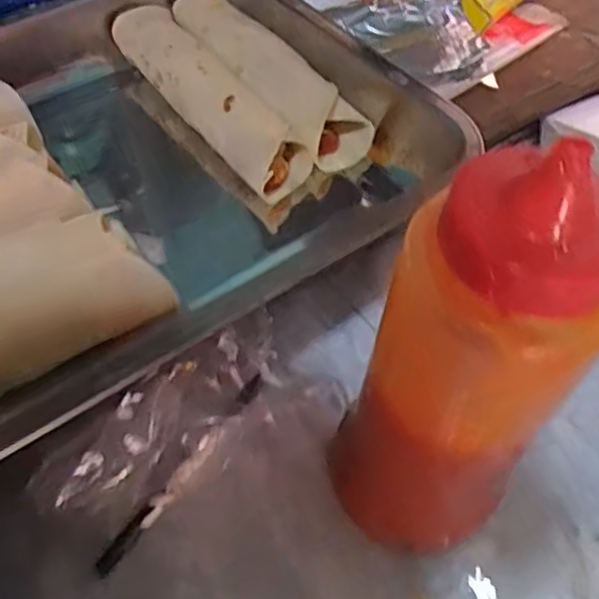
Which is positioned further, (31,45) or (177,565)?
(31,45)

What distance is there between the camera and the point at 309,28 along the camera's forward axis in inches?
15.19

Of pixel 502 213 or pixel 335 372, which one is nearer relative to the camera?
pixel 502 213

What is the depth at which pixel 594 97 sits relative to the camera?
0.465 meters

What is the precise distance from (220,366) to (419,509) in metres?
0.131

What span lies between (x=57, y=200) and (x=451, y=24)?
0.281m

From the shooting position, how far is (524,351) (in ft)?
0.680

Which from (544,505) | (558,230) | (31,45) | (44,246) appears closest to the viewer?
(558,230)

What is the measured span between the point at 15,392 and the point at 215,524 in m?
0.127

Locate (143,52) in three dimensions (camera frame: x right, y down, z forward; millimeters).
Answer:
(-94, -148, 393)

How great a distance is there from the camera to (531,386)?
218 mm

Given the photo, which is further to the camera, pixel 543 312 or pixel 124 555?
pixel 124 555

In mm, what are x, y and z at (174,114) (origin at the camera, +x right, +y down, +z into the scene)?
(-75, -111, 393)

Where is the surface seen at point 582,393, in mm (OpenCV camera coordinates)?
(167, 55, 393)

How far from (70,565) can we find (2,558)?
32mm

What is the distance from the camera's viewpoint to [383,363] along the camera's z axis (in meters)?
0.271

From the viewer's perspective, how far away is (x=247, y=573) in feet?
1.062

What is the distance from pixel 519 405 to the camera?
0.742 ft

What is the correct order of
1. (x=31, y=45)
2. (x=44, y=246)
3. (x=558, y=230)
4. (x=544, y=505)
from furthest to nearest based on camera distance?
(x=31, y=45) → (x=544, y=505) → (x=44, y=246) → (x=558, y=230)

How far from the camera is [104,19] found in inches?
16.13

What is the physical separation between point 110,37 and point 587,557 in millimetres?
403

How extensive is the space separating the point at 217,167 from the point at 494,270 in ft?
0.760

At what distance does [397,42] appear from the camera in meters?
0.440
